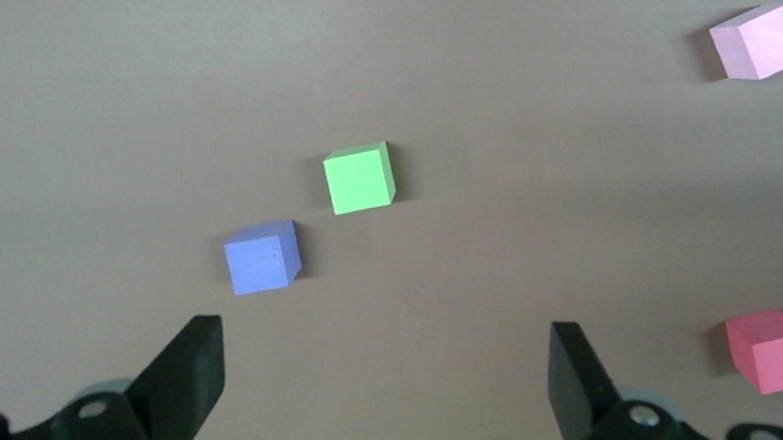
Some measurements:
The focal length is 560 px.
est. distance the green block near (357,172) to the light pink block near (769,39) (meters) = 0.435
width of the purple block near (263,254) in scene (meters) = 0.074
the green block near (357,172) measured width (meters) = 0.066
